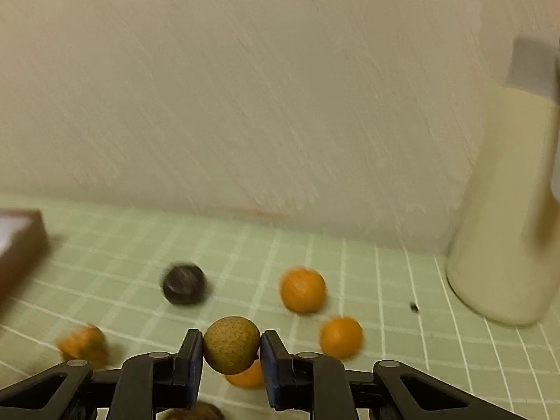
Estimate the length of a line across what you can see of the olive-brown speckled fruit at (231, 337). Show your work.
Physical size ≈ 2.3 cm
Edge pixels: (231, 316), (231, 375)
Size in the image = 375 − 316 = 59 px
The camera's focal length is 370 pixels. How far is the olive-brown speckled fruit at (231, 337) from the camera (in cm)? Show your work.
Distance from the camera = focal length × physical size / size in the image = 370 × 2.3 / 59 = 14.4 cm
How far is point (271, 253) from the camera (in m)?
0.403
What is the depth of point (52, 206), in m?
0.492
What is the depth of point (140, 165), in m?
0.487
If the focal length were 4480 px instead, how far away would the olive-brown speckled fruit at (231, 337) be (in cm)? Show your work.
Distance from the camera = focal length × physical size / size in the image = 4480 × 2.3 / 59 = 174.6 cm
